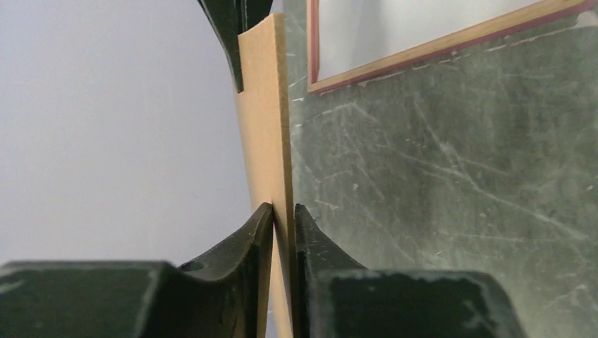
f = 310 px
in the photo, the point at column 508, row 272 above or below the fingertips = below
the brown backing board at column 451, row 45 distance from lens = 36.9 centimetres
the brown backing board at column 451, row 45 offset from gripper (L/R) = 19.1 centimetres to the right
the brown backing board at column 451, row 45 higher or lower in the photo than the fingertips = higher
